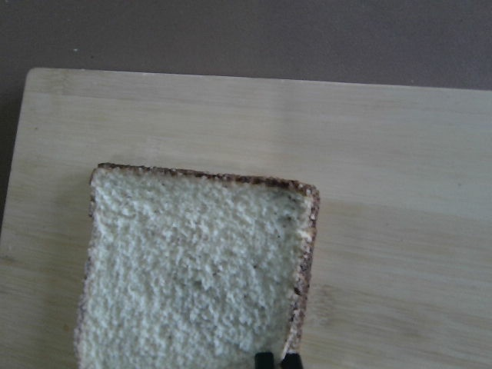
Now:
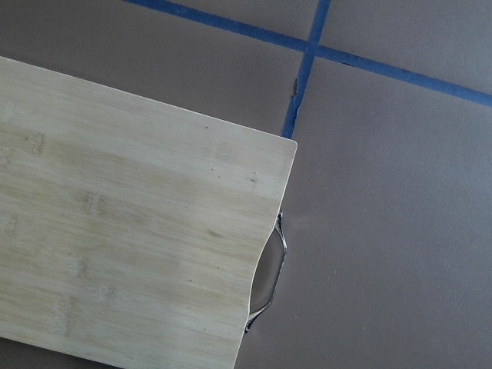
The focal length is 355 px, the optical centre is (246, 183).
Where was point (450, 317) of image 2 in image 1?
out of view
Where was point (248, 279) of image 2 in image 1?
out of view
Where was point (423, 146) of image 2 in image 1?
out of view
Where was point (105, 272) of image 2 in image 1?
out of view
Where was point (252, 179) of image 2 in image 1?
out of view
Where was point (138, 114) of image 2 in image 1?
[375, 118]
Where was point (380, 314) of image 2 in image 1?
out of view
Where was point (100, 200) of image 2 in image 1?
[325, 294]
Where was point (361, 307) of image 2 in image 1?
out of view
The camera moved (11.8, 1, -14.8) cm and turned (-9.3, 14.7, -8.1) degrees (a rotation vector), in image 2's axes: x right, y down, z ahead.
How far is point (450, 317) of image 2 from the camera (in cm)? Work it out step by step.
In image 1: out of view, so can't triangulate
Depth by eye ≈ 34.4 cm
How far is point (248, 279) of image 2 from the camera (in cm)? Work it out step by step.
In image 1: out of view, so can't triangulate
Depth by eye ≈ 32.5 cm
